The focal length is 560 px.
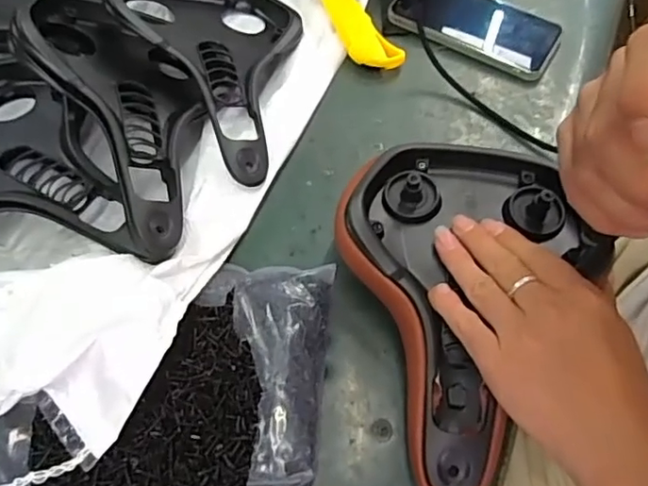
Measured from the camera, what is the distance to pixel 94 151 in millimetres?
485

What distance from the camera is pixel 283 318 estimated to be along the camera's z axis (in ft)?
1.316

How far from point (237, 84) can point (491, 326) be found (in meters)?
0.304

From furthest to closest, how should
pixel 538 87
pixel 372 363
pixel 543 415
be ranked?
pixel 538 87, pixel 372 363, pixel 543 415

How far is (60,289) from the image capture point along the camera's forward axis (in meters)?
0.372

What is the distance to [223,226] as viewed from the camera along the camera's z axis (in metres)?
0.444

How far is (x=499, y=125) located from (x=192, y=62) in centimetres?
27.5

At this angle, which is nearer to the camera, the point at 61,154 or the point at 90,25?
the point at 61,154

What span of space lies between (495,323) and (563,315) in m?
0.039

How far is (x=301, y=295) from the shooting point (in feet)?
1.355

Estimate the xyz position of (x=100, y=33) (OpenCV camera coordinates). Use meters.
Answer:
(-0.196, -0.184, 0.491)

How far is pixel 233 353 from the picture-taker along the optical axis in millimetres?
398

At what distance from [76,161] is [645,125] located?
39.1 centimetres

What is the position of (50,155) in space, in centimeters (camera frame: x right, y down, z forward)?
(-21.8, -7.0, 44.7)

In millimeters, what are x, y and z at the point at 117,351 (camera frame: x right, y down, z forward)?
(-125, 66, 338)

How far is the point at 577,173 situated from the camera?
277 mm

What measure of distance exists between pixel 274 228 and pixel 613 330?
0.858 feet

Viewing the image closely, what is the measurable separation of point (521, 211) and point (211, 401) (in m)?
0.261

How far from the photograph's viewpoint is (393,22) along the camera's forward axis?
0.561 meters

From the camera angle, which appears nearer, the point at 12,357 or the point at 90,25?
the point at 12,357

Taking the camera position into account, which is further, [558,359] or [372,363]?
[372,363]

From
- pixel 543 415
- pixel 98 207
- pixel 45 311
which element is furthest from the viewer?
pixel 98 207

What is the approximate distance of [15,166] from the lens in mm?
443
